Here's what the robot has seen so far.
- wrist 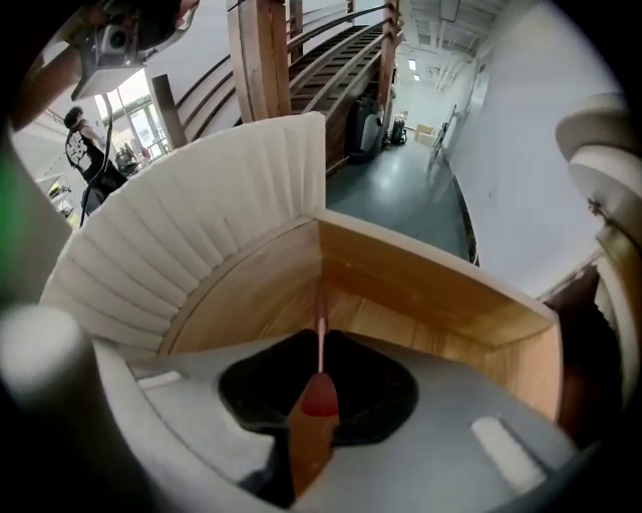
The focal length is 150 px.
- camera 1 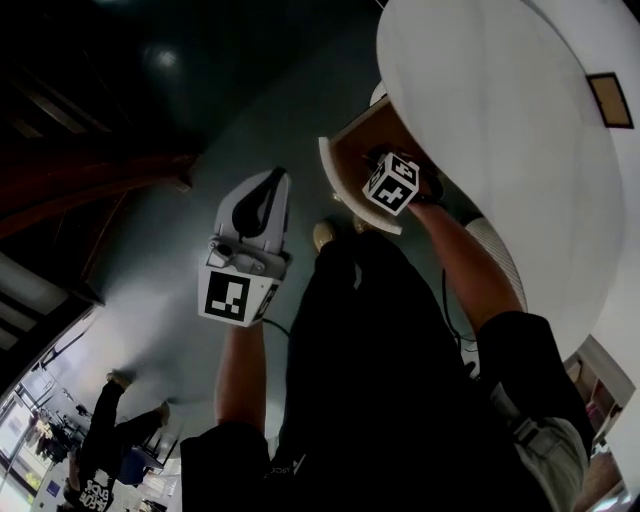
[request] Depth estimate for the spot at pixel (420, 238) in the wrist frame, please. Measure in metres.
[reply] Its depth is about 1.07 m.
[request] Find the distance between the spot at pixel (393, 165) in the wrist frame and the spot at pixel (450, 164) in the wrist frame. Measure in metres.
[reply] That's roughly 1.40 m.
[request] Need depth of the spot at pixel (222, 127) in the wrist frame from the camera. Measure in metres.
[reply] Estimated at 1.30 m.
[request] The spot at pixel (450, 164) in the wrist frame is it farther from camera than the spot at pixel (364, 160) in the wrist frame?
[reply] Yep
